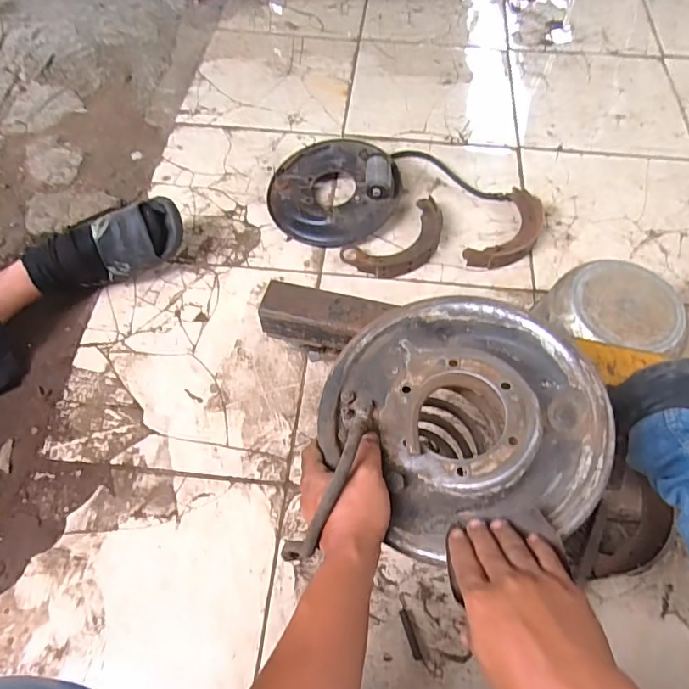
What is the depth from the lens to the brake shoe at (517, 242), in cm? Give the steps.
Opposite edges: (530, 193), (471, 267)
True span across the view ≈ 18.7 cm
Apparent span = sqrt((530 - 471)^2 + (267 - 193)^2) = 95 px
Focal length ≈ 490 px
Distance = focal length * true span / apparent span = 490 * 18.7 / 95 = 96.5 cm
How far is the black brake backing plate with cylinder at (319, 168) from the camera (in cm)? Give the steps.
Opposite edges: (266, 192), (399, 192)
True span across the view ≈ 27.1 cm
Apparent span = 399 - 266 = 133 px
Distance = focal length * true span / apparent span = 490 * 27.1 / 133 = 99.8 cm
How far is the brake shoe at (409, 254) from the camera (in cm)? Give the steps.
Opposite edges: (347, 264), (437, 204)
True span across the view ≈ 21.2 cm
Apparent span = sqrt((437 - 347)^2 + (264 - 204)^2) = 108 px
Distance = focal length * true span / apparent span = 490 * 21.2 / 108 = 96.2 cm
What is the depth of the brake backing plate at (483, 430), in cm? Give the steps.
Opposite edges: (317, 430), (615, 430)
True span across the view ≈ 29.1 cm
Apparent span = 615 - 317 = 298 px
Distance = focal length * true span / apparent span = 490 * 29.1 / 298 = 47.8 cm
